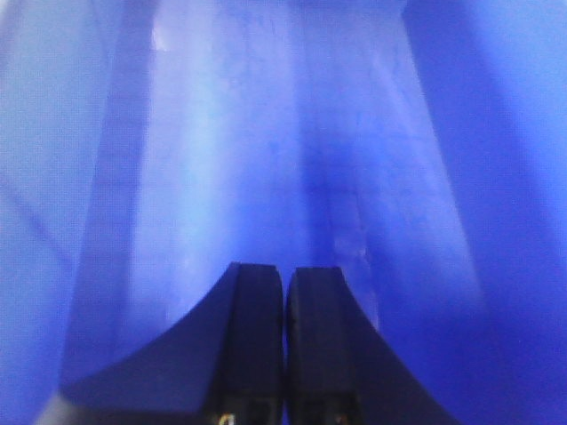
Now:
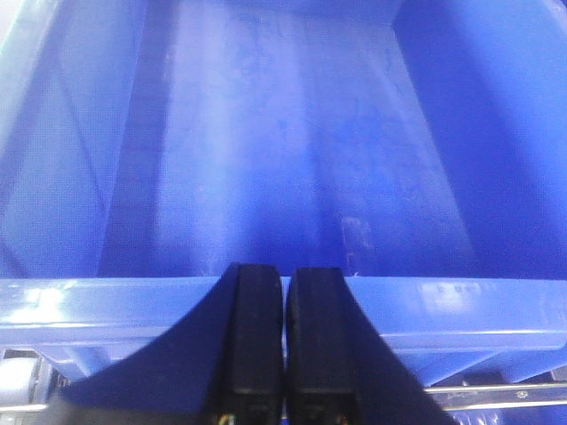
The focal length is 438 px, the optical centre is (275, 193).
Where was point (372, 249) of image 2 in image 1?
[370, 298]
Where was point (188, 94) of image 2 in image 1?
[169, 113]
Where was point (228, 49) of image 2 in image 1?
[215, 54]
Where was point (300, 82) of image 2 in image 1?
[296, 92]
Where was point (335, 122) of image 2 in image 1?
[333, 141]
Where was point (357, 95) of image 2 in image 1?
[359, 106]
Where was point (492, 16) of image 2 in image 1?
[516, 29]
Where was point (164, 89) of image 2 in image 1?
[142, 108]
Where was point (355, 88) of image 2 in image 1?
[357, 97]
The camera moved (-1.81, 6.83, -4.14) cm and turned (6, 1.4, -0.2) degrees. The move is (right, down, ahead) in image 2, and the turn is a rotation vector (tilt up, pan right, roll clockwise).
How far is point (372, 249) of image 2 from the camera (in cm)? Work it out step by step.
Same point in image 1: (370, 298)
Lens distortion: small
Corrected for the turn = (370, 298) rotated by (-6, -1.4, 0.2) degrees = (361, 348)
Shift in y = 348 - 249 = 99 px
Pixels from centre = 348 - 193 = 155 px
Depth = (focal length * move down - pixels from centre * move ahead) / shift = (438 * 6.83 - 155 * (-4.14)) / 99 = (2991.54 - (-641.7)) / 99 = 3633.24 / 99 = 36.7 cm
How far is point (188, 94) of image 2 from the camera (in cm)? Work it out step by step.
Same point in image 1: (169, 113)
Lens distortion: small
Corrected for the turn = (169, 113) rotated by (-6, -1.4, 0.2) degrees = (159, 159)
Shift in y = 159 - 94 = 65 px
Pixels from centre = 159 - 193 = -34 px
Depth = (focal length * move down - pixels from centre * move ahead) / shift = (438 * 6.83 - (-34) * (-4.14)) / 65 = (2991.54 - 140.76) / 65 = 2850.78 / 65 = 43.9 cm
